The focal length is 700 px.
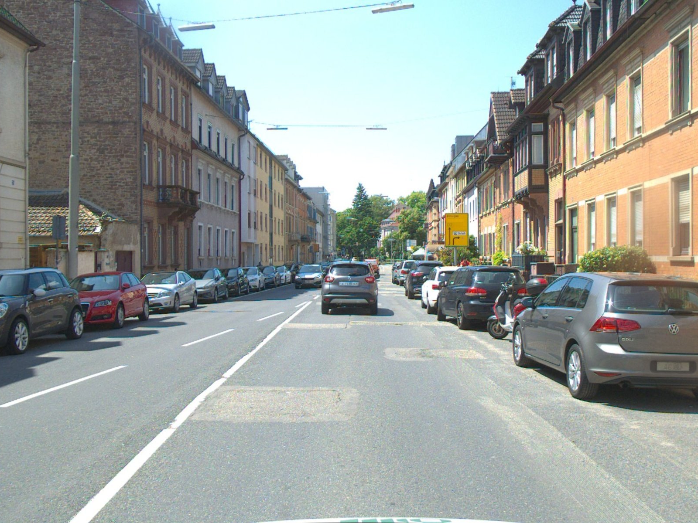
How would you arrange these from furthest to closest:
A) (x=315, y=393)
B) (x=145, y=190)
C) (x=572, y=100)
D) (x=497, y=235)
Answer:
(x=497, y=235) → (x=145, y=190) → (x=572, y=100) → (x=315, y=393)

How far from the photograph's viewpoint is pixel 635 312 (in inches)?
312

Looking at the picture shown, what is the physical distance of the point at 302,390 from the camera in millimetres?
9008

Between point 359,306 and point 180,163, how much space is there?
2211 centimetres

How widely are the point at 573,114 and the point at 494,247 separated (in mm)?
22750

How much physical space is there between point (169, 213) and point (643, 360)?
30.8 meters

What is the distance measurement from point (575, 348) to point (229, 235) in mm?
44723

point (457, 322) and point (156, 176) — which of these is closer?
point (457, 322)

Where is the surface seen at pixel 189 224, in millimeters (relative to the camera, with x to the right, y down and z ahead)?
(-9246, -2055, 40895)

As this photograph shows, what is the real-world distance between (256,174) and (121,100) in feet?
90.9

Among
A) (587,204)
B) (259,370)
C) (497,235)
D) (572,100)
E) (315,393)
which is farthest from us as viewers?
(497,235)

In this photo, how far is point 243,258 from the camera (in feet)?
188

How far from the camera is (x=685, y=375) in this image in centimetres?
752

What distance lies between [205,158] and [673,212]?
103 ft

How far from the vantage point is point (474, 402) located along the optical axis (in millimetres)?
8196

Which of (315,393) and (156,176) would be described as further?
(156,176)

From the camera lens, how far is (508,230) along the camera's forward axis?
41872 millimetres

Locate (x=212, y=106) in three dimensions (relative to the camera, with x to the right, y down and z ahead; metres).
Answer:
(-8.70, -9.43, 44.93)

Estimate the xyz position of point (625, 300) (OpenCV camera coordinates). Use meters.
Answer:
(3.52, 0.47, 8.93)

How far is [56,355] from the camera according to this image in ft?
45.1

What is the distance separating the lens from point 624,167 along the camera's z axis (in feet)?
70.5

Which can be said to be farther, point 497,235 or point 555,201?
point 497,235

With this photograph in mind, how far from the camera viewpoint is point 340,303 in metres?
20.9
